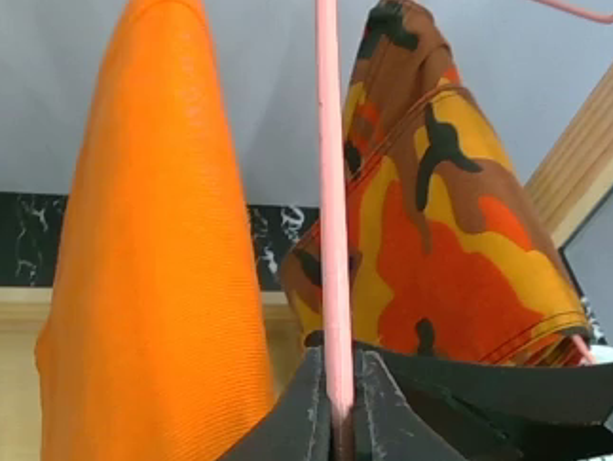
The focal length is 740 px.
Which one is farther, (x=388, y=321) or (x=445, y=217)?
(x=388, y=321)

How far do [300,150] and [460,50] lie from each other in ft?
0.658

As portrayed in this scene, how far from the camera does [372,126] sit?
548mm

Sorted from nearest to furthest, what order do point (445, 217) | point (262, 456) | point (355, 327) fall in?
point (262, 456) → point (445, 217) → point (355, 327)

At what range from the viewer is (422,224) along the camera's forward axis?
481 millimetres

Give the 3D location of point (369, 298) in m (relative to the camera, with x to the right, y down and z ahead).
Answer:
(0.046, 0.049, 0.531)

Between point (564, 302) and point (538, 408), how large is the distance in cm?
23.1

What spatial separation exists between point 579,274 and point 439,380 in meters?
0.844

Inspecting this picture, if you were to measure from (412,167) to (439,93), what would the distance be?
5.2 cm

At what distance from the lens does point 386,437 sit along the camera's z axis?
0.095 metres

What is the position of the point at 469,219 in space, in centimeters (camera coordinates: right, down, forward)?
(10.0, -0.7, 44.7)

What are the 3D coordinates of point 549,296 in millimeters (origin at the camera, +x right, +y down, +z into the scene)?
(135, 37, 401)

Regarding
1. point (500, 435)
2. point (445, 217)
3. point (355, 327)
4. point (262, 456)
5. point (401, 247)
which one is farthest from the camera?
point (355, 327)

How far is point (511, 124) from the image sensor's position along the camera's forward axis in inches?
33.36

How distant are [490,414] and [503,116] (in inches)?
27.22

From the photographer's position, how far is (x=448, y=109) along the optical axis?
48.5cm

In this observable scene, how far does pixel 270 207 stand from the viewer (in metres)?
0.876

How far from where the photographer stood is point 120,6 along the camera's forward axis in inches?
25.42

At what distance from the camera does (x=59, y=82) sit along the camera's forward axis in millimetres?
695

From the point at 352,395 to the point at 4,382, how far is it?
59.9 centimetres

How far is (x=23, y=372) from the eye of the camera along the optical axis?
0.652 meters

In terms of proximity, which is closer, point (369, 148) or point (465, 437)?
point (465, 437)

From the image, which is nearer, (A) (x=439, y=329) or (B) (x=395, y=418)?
(B) (x=395, y=418)
